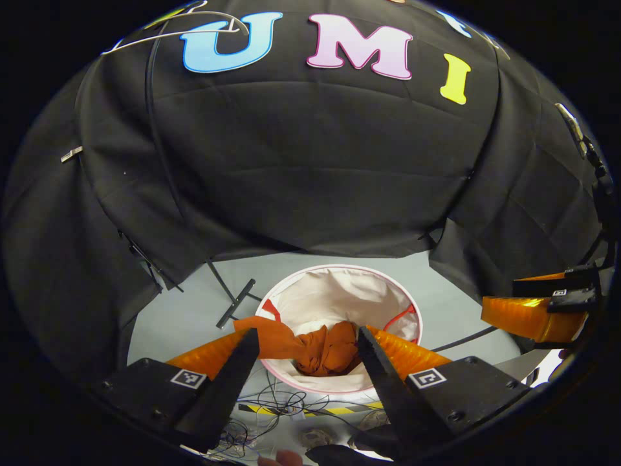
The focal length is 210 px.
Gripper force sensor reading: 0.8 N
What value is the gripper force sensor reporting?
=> 0.8 N
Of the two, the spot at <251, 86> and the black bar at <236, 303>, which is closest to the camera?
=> the spot at <251, 86>
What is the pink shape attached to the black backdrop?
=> It is a cut-out letter M.
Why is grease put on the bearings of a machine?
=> It reduces friction and wear between the moving parts.
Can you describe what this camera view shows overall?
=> A gripper with two black and orange fingers is in front of a round, light-coloured fabric container with orange-brown cloth in it. Behind it hangs a black fabric backdrop with colourful letters on it, and another orange-fingered gripper shows at the right. Loose cables and a striped strip of tape are near the bottom.
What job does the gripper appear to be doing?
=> It seems to be putting a piece of cloth into a fabric basket or taking it out.
